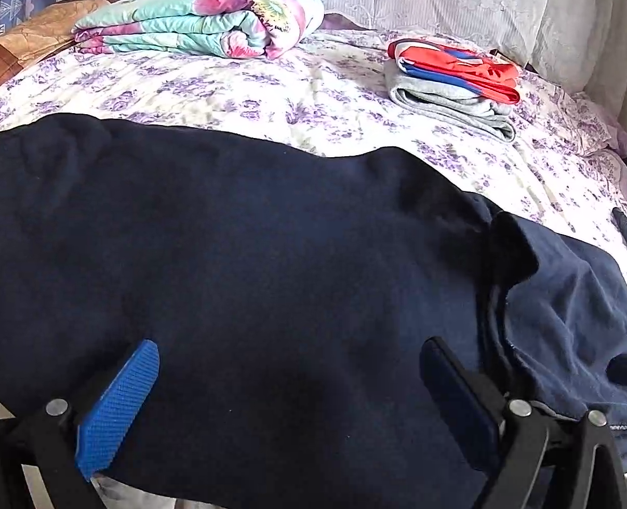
Query: Report the depth value at the bed near column 302, row 87. Give it in cm. Number only.
Result: 37.4
Query: Find the folded floral quilt. Give the pixel, then the depth in cm.
Result: column 208, row 17, 39.4 centimeters
Query: Is distance camera to the spot at column 333, row 383 smaller than 8 centimeters?
Result: no
